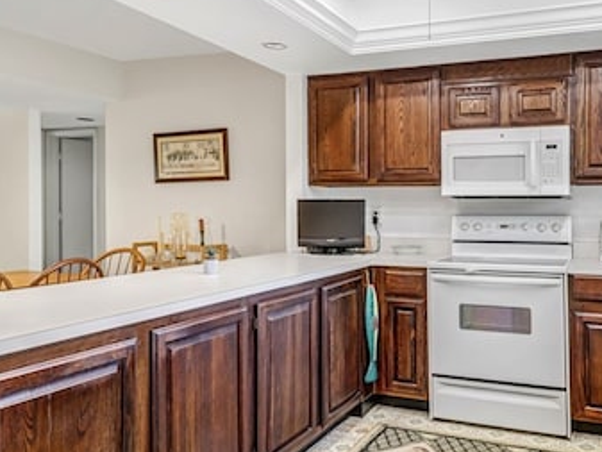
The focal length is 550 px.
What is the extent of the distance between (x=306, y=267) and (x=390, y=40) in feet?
4.75

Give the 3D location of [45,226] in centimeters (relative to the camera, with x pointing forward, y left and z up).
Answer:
(721, 296, -1)

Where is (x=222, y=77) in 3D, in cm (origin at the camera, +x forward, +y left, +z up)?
(483, 62, 123)

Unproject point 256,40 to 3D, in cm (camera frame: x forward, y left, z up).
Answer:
(327, 23, 106)

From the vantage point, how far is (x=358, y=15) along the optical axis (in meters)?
3.42

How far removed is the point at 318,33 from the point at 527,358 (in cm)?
213

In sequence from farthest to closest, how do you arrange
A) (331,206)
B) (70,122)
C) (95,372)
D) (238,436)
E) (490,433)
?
(70,122)
(331,206)
(490,433)
(238,436)
(95,372)

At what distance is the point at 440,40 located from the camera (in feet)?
10.3

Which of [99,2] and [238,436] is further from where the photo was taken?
[99,2]

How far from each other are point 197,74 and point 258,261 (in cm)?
229

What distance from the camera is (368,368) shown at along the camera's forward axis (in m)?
3.31

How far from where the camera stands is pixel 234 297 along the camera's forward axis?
2.24 metres

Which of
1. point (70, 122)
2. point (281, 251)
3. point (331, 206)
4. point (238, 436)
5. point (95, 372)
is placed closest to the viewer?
point (95, 372)

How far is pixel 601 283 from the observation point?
8.88ft

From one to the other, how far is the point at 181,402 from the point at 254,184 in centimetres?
284

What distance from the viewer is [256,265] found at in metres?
3.13

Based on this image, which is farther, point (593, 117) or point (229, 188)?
point (229, 188)

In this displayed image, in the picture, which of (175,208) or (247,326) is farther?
(175,208)

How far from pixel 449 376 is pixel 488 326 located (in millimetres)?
384

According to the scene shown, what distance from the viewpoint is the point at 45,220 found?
23.7ft

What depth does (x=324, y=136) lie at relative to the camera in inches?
155

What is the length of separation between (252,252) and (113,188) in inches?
61.1

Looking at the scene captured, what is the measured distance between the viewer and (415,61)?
3.49 meters
